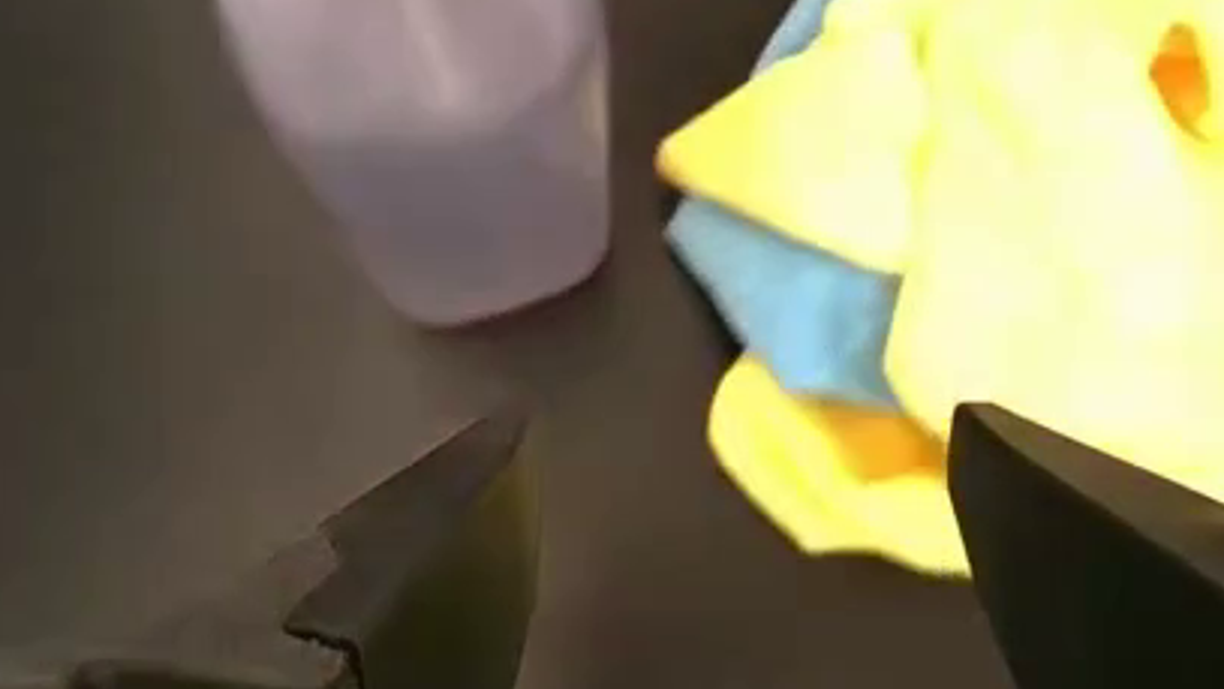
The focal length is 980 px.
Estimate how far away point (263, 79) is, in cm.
22.4
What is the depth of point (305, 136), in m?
0.225
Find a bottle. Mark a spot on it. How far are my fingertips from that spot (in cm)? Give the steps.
Where the fingertips would meet: pixel (751, 467), depth ≈ 11.0 cm
Bottle: pixel (428, 46), depth ≈ 21.6 cm
Ahead = object depth − fingertip depth = 21.6 − 11.0 = 10.6 cm
Right of the fingertips ≈ -6.2 cm
Down from the fingertips ≈ -7.5 cm
Distance = √(ahead² + right² + down²) = √(10.6² + (-6.2)² + (-7.5)²) = 14.4 cm
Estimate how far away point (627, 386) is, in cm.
33.0
